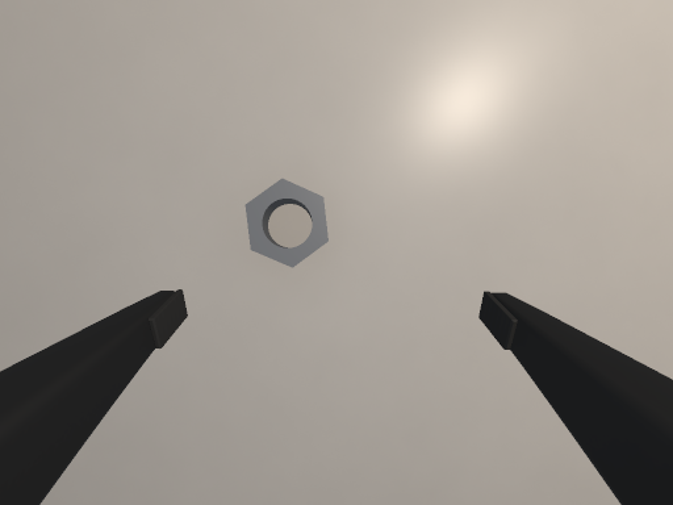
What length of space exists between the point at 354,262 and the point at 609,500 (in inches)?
8.68

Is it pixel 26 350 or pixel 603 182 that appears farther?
pixel 603 182

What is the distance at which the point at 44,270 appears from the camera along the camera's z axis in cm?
15.9

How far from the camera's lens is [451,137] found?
6.91 inches

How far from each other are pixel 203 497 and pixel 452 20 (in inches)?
12.04

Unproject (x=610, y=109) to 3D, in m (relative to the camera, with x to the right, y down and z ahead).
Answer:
(0.166, -0.087, 0.183)

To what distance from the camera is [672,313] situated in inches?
7.47

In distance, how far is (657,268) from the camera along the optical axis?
188mm

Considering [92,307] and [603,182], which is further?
[603,182]

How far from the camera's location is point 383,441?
0.177m

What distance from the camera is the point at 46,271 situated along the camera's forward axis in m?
0.160

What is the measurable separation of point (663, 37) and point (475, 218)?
0.163m

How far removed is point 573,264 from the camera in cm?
18.4

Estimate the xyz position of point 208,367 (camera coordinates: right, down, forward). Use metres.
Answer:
(-0.071, 0.064, 0.168)

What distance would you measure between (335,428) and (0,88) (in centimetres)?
25.4

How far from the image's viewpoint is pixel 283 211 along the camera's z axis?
0.169 metres
